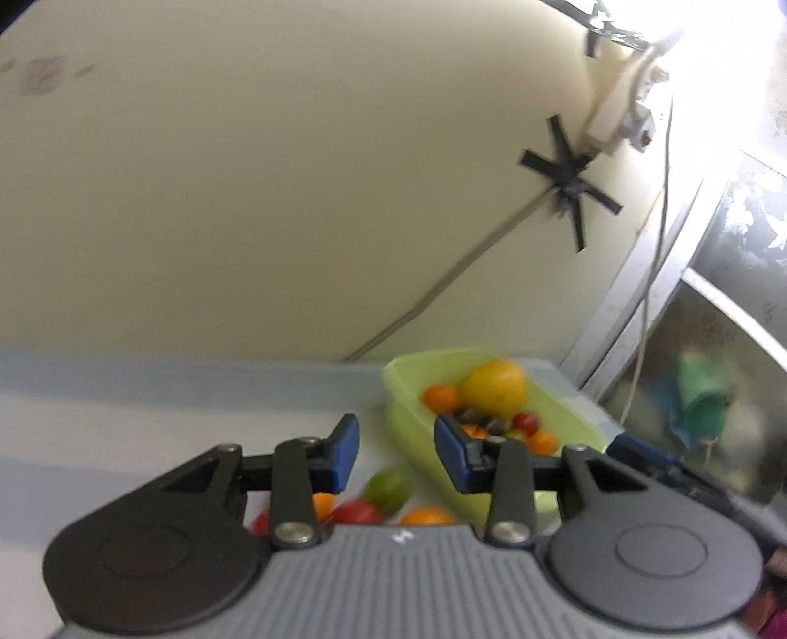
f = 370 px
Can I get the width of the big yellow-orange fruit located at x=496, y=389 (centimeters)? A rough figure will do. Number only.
6
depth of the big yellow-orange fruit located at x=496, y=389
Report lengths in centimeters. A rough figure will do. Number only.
31
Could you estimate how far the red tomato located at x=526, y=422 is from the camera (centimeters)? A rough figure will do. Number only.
33
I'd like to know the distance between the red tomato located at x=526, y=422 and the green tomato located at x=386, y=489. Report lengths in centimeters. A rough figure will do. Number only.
17
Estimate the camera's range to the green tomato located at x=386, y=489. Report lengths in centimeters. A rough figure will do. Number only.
21
